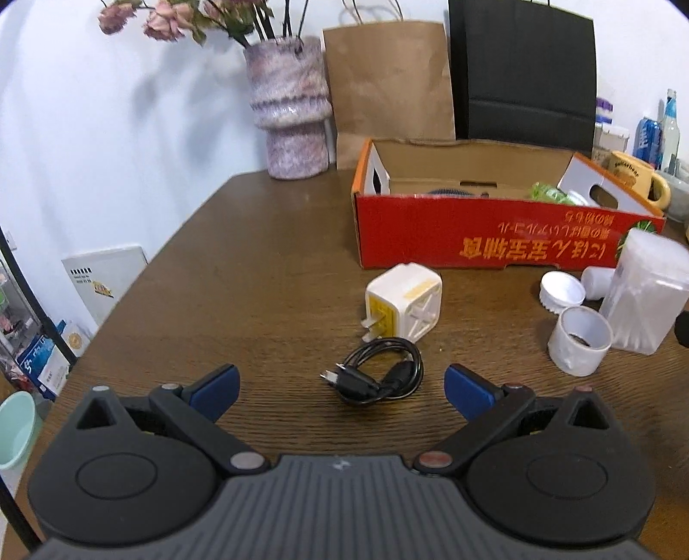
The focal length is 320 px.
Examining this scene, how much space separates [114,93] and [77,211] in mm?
388

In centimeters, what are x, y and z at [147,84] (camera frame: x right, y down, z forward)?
(-42.3, -43.9, 49.4)

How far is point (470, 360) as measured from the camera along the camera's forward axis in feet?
0.640

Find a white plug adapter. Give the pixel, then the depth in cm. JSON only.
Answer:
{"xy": [405, 299], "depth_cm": 18.8}

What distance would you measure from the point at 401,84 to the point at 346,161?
0.549 ft

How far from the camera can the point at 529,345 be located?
0.196 meters

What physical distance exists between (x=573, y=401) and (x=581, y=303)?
0.197 meters

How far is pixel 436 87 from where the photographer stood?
43.8 cm

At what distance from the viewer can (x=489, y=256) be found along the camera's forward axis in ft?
0.850

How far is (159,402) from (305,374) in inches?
5.00

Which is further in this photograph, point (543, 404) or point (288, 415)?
point (288, 415)

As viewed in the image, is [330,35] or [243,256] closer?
[243,256]

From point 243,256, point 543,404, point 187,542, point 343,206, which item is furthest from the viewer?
point 343,206

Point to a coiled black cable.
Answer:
[377,376]

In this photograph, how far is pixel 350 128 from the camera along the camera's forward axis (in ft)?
1.671

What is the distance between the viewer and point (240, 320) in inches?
9.75

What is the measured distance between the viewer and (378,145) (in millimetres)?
423

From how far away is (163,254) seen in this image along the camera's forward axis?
0.355m

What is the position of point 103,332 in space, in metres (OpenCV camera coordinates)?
(-0.234, 0.043, 0.247)
